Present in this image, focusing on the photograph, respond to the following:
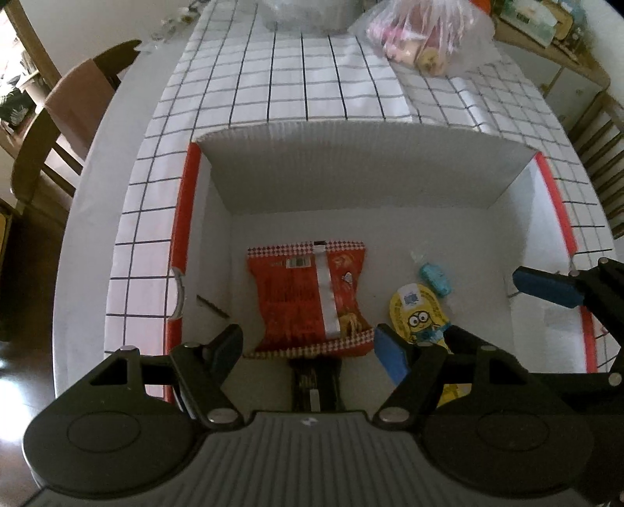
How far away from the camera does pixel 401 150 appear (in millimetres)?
197

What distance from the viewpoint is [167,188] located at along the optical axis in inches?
11.30

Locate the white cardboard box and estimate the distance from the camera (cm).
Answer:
(363,176), 22.5 cm

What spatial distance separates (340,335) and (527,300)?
0.179 metres

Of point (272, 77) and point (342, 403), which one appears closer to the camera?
point (342, 403)

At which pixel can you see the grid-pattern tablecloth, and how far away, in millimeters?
(312, 78), 347 millimeters

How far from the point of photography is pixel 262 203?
25.3 centimetres

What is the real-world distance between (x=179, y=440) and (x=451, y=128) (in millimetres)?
223

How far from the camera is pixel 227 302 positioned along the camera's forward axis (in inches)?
9.06

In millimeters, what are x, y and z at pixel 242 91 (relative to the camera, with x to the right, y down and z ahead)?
(-88, -227, 340)

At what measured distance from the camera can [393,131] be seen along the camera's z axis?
18.1cm

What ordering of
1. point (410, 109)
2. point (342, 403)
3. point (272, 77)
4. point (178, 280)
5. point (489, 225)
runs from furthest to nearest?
point (272, 77) → point (410, 109) → point (489, 225) → point (342, 403) → point (178, 280)

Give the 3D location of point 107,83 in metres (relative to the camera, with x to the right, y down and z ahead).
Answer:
(-0.444, -0.390, 0.439)

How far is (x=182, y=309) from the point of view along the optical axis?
145 mm

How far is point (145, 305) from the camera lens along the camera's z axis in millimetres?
244

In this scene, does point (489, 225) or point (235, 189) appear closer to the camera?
point (235, 189)

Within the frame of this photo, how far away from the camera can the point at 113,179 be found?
298mm

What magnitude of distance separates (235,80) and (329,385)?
0.397 m

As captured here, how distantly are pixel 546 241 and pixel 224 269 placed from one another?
0.884 ft
